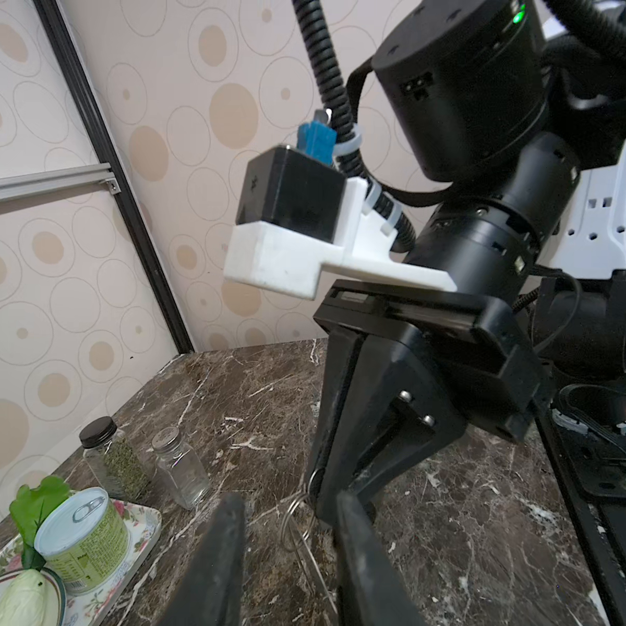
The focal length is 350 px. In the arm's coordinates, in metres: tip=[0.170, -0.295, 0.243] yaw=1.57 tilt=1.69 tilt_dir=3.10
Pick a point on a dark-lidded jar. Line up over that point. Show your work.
Dark-lidded jar: at (115, 460)
Going straight down, the gripper lands: below the picture
Offset right in the picture ~ -0.271 m
Offset up in the picture ~ 0.295 m
Picture right, in the arm's axes = (cos(yaw), sin(yaw)) = (cos(1.57), sin(1.57)) = (0.001, 1.000)
Picture up, in the arm's axes = (-sin(yaw), cos(yaw)) = (-1.000, 0.001)
Move = offset right * picture right + offset up * picture up = -0.271 * (0.001, 1.000) + 0.295 * (-1.000, 0.001) = (-0.295, -0.271) m
New position = tip + move = (0.170, -0.295) + (-0.295, -0.271) = (-0.125, -0.566) m
Length of the move = sqrt((-0.295)**2 + (-0.271)**2) = 0.401 m
Lined up already (within 0.02 m)? 0.401 >= 0.02, so no
